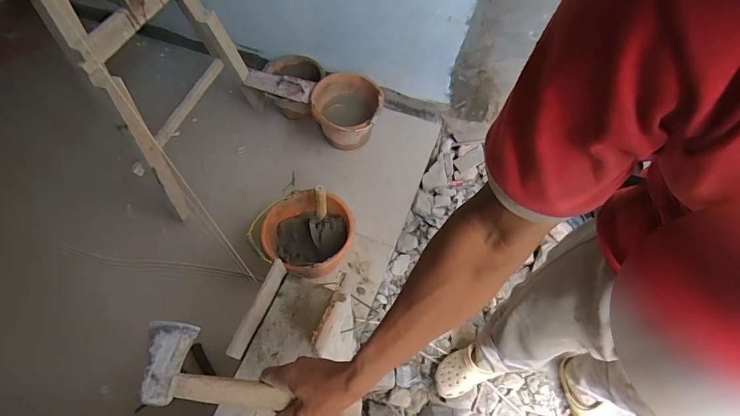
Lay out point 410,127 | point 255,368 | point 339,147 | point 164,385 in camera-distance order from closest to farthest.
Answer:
point 164,385 < point 255,368 < point 339,147 < point 410,127

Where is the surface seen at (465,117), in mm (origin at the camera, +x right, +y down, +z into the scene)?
(414, -394, 1663)

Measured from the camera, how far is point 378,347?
16.69 inches

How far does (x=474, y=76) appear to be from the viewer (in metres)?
1.463

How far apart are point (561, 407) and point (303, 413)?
1079 mm

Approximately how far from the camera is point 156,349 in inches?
18.37

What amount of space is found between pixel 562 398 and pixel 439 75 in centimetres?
121.6

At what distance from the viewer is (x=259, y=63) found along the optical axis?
1.939 m

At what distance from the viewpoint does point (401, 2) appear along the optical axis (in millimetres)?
1180

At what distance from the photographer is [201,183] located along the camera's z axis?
1500 millimetres

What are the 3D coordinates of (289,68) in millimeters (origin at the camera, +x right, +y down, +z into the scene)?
(-375, -652, 1792)

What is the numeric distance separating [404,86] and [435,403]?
120.3 cm

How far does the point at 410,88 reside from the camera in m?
1.612

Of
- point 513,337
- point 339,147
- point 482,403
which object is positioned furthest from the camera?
point 339,147

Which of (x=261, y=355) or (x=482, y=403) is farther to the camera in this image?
(x=482, y=403)

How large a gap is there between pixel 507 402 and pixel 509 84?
1.072 m

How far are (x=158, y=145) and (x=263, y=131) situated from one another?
1.686 feet

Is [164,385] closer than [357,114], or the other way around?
[164,385]

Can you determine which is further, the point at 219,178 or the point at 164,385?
the point at 219,178

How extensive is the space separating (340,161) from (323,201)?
1.725 ft

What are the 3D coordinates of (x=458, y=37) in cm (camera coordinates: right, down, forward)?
(31.5, -60.5, 136.0)

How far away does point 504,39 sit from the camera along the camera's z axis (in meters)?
1.254

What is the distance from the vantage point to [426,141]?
5.900 feet
